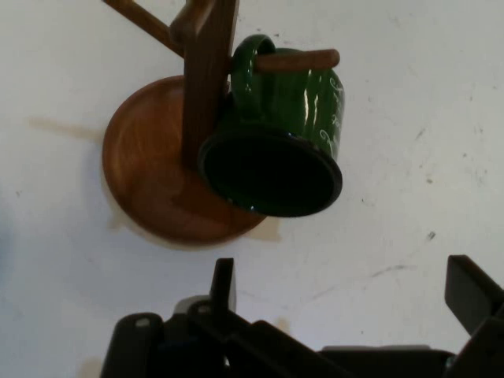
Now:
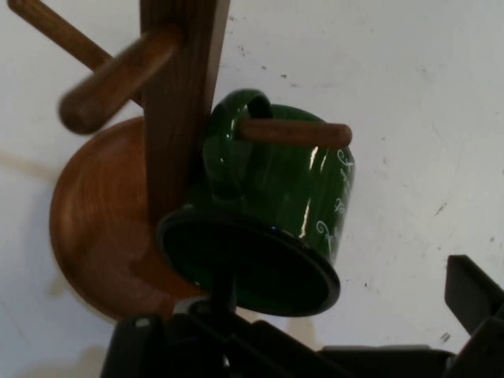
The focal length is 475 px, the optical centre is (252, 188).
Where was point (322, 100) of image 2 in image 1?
hidden
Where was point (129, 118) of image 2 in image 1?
[153, 81]
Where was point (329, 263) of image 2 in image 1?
[333, 159]
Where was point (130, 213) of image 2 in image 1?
[165, 159]
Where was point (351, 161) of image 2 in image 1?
[341, 87]
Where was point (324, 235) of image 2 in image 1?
[326, 140]
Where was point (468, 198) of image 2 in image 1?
[442, 123]
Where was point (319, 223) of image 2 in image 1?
[321, 131]
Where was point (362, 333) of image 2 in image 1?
[363, 236]
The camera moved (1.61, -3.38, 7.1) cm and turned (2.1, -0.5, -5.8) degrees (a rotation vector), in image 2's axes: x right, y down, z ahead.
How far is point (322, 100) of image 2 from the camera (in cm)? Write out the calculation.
Match in image 1: hidden, so can't triangulate
Depth ≈ 39.7 cm
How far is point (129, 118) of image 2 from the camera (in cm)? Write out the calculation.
Match in image 1: (153, 81)
Lens distortion: small
With the camera's turn undone = (153, 81) rotated by (-2.1, 0.5, 5.8) degrees = (168, 90)
Shift in x = 168 - 129 = 39 px
Pixels from centre = 168 - 252 = -84 px
Depth = (focal length * move right - pixels from centre * move ahead) / shift = (475 * 1.61 - (-84) * 7.1) / 39 = (764.75 - (-596.4)) / 39 = 1361.15 / 39 = 34.9 cm
